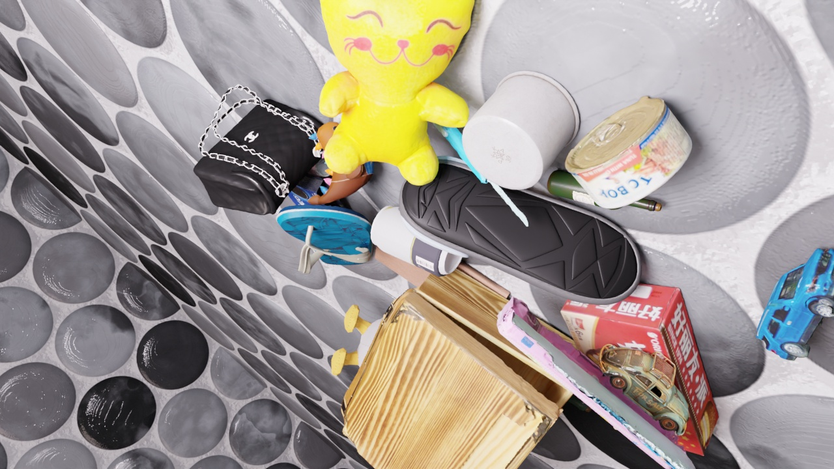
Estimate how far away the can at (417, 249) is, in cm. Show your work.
Edges: (375, 216), (450, 273)
Physical size parallel to the image plane ≈ 12.4 cm
Size in pixels = √((450 − 375)² + (273 − 216)²) = 94 px
Focal length ≈ 600 px
Distance = focal length × physical size ÷ size in pixels = 600 × 12.4 ÷ 94 = 79.1 cm
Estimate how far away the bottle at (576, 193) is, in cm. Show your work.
Edges: (550, 174), (659, 210)
Physical size parallel to the image plane ≈ 10.7 cm
Size in pixels = √((659 − 550)² + (210 − 174)²) = 115 px
Distance = focal length × physical size ÷ size in pixels = 600 × 10.7 ÷ 115 = 55.8 cm
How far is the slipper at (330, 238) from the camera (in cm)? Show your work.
Edges: (279, 224), (370, 224)
Physical size parallel to the image plane ≈ 13.1 cm
Size in pixels = 370 − 279 = 91 px
Distance = focal length × physical size ÷ size in pixels = 600 × 13.1 ÷ 91 = 86.4 cm
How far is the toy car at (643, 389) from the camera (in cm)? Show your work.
Edges: (604, 345), (689, 417)
Physical size parallel to the image plane ≈ 11.1 cm
Size in pixels = √((689 − 604)² + (417 − 345)²) = 111 px
Distance = focal length × physical size ÷ size in pixels = 600 × 11.1 ÷ 111 = 60.0 cm
